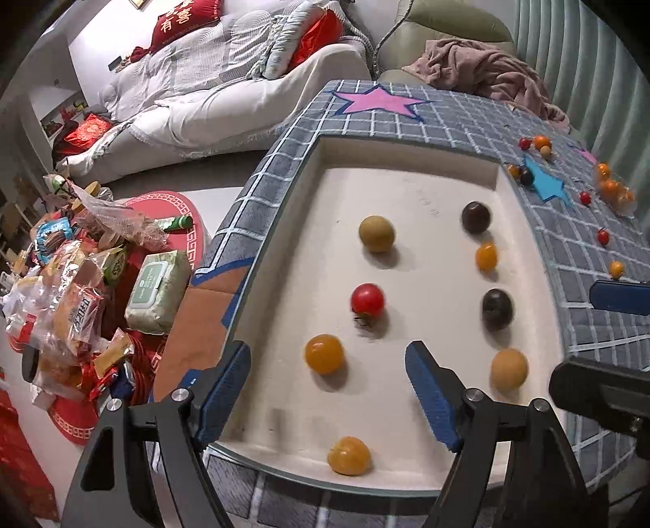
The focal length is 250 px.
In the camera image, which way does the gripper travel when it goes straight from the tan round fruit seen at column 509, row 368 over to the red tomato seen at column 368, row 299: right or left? left
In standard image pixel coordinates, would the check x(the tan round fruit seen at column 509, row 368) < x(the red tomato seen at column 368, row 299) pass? no
